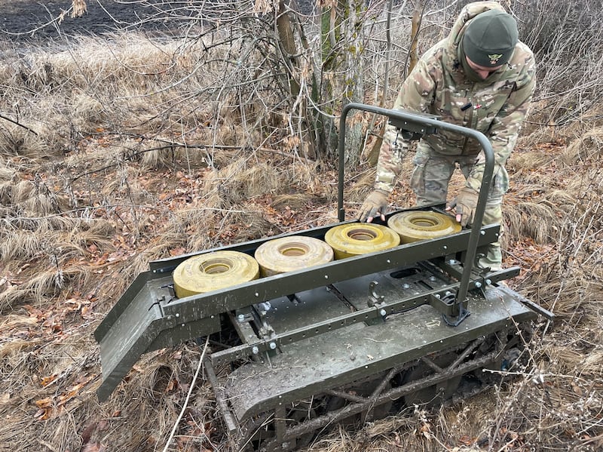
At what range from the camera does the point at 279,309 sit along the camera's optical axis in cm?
317

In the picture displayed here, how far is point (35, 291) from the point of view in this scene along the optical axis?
4750 millimetres

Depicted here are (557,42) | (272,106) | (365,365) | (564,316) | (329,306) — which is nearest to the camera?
(365,365)

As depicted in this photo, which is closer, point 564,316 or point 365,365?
point 365,365

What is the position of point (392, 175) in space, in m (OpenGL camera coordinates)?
(0.72, 0.40, -3.58)

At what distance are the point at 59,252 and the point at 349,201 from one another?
11.9 feet

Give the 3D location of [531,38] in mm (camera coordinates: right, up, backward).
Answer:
(4582, 3735, -9000)

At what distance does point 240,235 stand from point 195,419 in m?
2.54

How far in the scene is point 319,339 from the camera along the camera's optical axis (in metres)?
2.94

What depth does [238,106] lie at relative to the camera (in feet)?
20.3

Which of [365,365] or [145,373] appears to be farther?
[145,373]

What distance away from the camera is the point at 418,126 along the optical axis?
296 cm

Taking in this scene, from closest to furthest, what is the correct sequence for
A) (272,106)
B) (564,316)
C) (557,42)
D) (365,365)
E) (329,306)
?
(365,365), (329,306), (564,316), (272,106), (557,42)

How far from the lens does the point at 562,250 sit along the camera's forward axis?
4035mm

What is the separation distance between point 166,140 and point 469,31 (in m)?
5.23

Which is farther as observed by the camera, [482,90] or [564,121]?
[564,121]

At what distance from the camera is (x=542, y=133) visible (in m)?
7.77

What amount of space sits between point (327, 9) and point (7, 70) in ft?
24.7

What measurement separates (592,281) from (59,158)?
25.8 feet

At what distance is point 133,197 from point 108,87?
4280mm

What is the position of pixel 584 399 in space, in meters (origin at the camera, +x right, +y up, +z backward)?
(1.52, -0.93, -2.43)

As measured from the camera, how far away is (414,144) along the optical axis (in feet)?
24.6

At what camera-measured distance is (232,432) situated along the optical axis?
8.23ft
